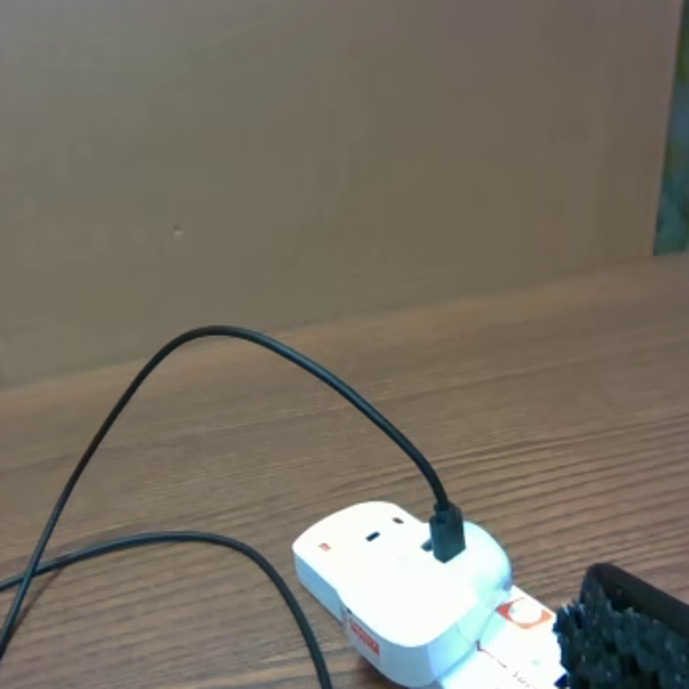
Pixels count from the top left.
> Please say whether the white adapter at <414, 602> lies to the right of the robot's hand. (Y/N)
Y
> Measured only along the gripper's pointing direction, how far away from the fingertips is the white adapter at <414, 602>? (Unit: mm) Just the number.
118
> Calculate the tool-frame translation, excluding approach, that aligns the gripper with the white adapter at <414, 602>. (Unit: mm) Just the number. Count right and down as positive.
(58, 120)
